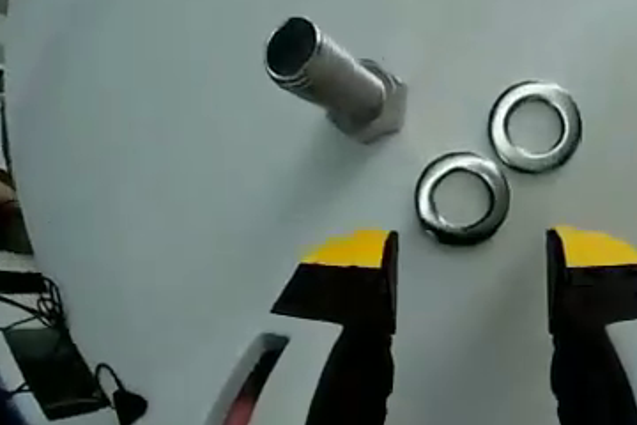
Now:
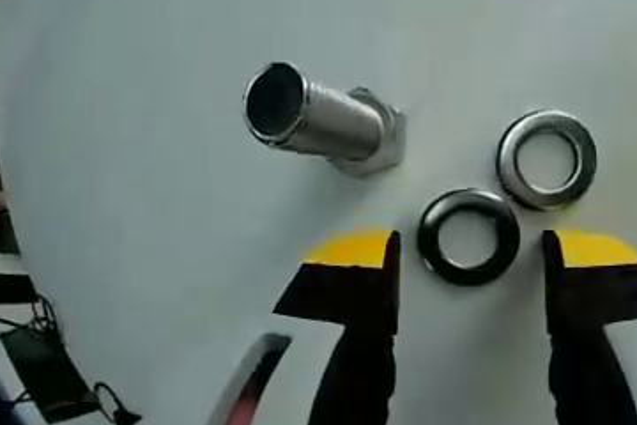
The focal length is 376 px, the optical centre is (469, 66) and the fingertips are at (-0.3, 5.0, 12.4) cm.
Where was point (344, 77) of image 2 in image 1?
[352, 53]
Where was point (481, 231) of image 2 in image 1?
[474, 192]
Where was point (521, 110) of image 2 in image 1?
[511, 80]
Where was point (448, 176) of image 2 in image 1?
[444, 140]
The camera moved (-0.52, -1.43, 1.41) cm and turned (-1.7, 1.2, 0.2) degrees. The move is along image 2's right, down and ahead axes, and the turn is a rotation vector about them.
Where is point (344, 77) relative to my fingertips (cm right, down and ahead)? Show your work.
In image 1: (352, 53)
Lens distortion: small
Without the rotation = (352, 53) rotated by (1.7, -1.2, -0.2) degrees = (343, 42)
Disparity in y = 42 − 77 = -35 px
Pixels from centre = 42 − 66 = -24 px
Depth = (focal length × move down − pixels from centre × move ahead) / disparity = (376 × (-1.43) − (-24) × 1.41) / (-35) = (-537.68 − (-33.84)) / (-35) = -503.84 / (-35) = 14.4 cm
Right of the camera ≈ -5.0 cm
Down from the camera ≈ 0.4 cm
From the fingertips = (right, down, depth) − fingertips = (-5.0, 0.4, 14.4) − (-0.3, 5.0, 12.4) = (-4.7, -4.6, 2.0) cm
Would the fingertips close on that exact spot? no
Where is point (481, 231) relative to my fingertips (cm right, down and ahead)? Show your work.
In image 1: (474, 192)
Lens distortion: too large to triangulate
Estimated depth ≈ 12.4 cm
Right of the camera ≈ 0.4 cm
Down from the camera ≈ 5.8 cm
From the fingertips = (right, down, depth) − fingertips = (0.4, 5.8, 12.4) − (-0.3, 5.0, 12.4) = (0.7, 0.8, 0.0) cm
Would the fingertips close on that exact spot? yes
